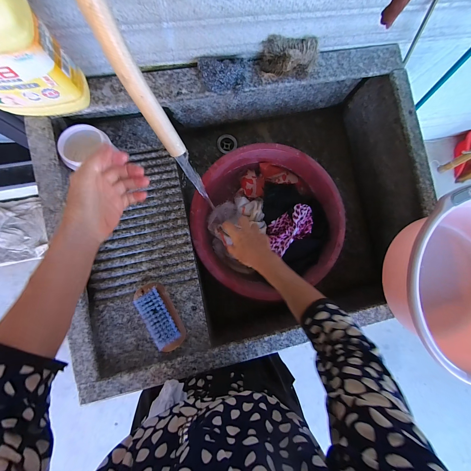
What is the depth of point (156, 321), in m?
0.415
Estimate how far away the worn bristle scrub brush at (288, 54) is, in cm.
44.2
